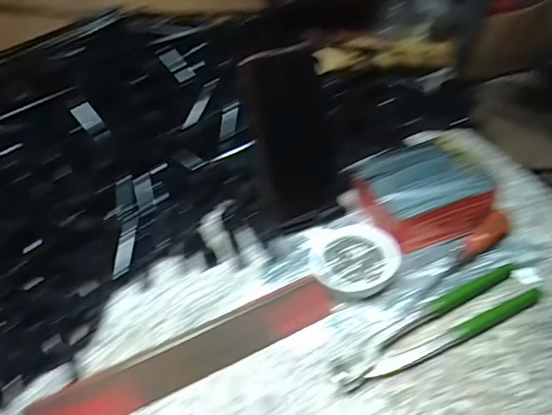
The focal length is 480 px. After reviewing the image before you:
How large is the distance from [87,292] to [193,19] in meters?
0.400

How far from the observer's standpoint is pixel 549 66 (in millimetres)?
755

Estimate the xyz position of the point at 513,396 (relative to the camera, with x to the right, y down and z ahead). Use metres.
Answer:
(0.181, 0.144, 0.366)

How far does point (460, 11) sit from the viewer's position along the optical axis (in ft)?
2.285

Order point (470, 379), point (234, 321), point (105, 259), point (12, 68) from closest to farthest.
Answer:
point (470, 379)
point (234, 321)
point (105, 259)
point (12, 68)

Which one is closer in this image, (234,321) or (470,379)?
(470,379)

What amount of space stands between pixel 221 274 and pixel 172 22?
1.204ft

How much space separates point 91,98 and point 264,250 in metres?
0.269

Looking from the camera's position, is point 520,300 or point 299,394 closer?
point 299,394

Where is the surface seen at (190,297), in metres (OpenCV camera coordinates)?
(-0.084, 0.087, 0.469)

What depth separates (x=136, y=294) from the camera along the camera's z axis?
0.472 meters

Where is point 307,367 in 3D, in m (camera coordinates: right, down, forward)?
(0.026, 0.131, 0.393)

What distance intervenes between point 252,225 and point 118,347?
0.594 feet

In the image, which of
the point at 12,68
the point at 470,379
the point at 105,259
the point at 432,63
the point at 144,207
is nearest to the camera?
the point at 470,379

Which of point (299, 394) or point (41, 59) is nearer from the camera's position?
point (299, 394)

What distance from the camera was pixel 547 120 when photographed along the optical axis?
0.708m

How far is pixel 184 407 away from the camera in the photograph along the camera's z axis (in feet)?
1.247

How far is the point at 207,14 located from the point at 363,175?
337 millimetres

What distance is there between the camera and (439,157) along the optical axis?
528 millimetres

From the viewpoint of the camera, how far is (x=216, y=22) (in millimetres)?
651

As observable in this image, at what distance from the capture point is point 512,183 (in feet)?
1.731

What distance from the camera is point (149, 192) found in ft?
1.749

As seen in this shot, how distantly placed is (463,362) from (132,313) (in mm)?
297
